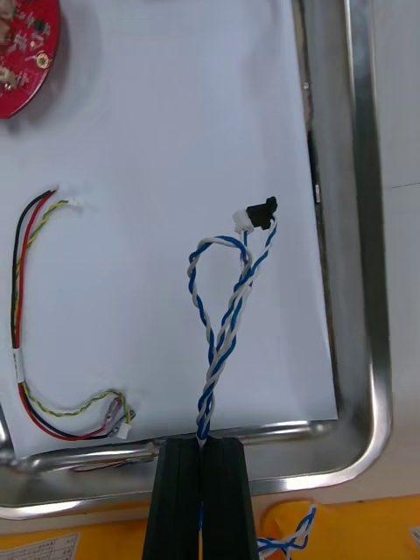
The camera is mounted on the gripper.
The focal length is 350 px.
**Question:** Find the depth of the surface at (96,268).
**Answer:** About 7.8in from the camera.

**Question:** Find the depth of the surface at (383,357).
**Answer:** About 6.9in from the camera.

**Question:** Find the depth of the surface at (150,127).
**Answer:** About 7.0in from the camera.

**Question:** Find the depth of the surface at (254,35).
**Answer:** About 6.6in from the camera.

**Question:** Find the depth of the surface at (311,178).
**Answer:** About 7.2in from the camera.

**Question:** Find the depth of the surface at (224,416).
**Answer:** About 8.6in from the camera.

